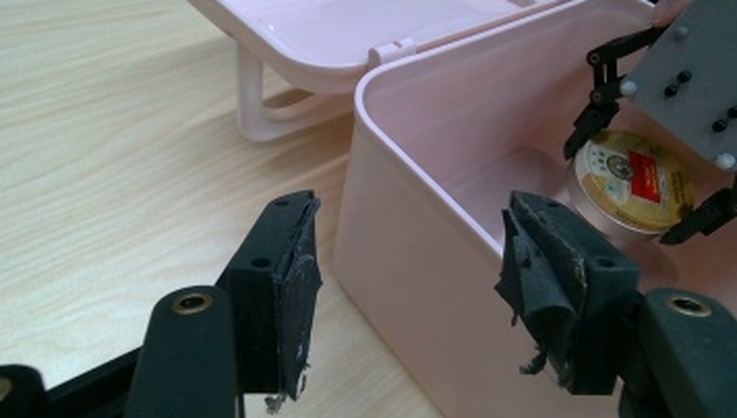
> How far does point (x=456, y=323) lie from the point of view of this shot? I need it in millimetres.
174 millimetres
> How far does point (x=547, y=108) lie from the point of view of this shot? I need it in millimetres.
317 millimetres
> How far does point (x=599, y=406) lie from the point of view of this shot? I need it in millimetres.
115 millimetres
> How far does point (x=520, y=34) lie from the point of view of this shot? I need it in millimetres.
228 millimetres
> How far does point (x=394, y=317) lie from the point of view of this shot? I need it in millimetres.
216 millimetres
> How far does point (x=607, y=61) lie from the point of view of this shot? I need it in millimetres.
255 millimetres
